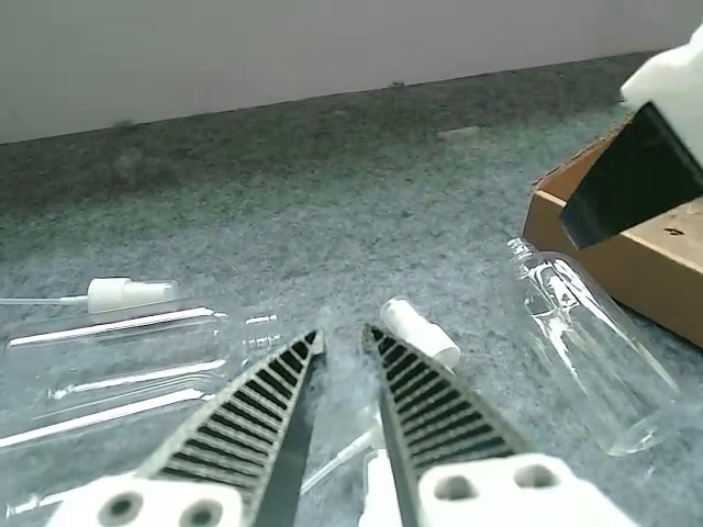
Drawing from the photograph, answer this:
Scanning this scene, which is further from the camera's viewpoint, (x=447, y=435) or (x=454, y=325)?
(x=454, y=325)

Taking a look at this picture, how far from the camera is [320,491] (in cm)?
19.7

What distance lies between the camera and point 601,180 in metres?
0.131

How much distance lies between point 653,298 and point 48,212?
365 millimetres

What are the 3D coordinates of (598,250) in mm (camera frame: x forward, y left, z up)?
(260, -129, 6)

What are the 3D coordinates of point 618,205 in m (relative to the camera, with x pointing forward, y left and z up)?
(0.130, -0.070, 0.015)

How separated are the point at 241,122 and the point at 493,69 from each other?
25.1 centimetres

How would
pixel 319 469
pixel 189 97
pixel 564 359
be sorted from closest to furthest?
pixel 319 469
pixel 564 359
pixel 189 97

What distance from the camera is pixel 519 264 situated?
292 mm

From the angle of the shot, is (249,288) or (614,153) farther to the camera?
(249,288)

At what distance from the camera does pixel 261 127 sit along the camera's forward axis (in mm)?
413

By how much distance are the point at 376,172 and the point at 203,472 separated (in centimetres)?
30.2

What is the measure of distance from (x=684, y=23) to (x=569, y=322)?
44.5 cm

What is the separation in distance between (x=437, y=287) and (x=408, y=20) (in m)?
0.270

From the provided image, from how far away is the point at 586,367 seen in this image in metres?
0.239

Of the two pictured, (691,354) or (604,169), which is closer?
(604,169)

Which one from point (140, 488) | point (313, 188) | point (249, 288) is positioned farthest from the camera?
point (313, 188)

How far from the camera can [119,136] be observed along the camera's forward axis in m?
0.402

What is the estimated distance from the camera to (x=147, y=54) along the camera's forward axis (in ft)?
1.279

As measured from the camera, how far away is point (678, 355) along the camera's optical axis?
243 mm

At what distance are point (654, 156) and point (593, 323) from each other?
0.543 ft

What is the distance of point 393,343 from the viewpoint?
0.122 metres

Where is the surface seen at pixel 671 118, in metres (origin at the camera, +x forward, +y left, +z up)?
(0.106, -0.068, 0.031)
